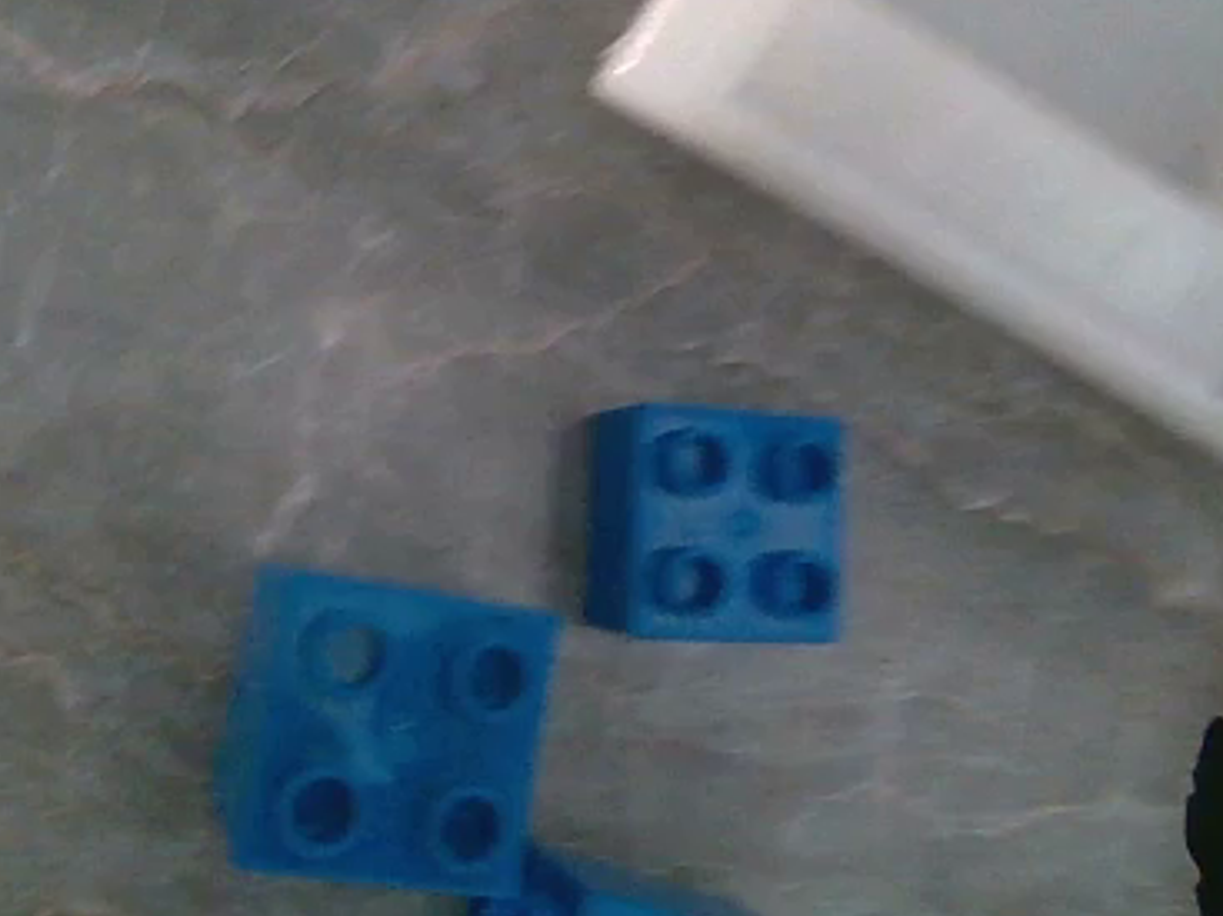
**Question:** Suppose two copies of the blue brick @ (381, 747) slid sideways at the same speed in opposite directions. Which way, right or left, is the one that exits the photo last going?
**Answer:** right

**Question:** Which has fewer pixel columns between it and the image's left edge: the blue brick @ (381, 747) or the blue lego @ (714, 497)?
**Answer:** the blue brick

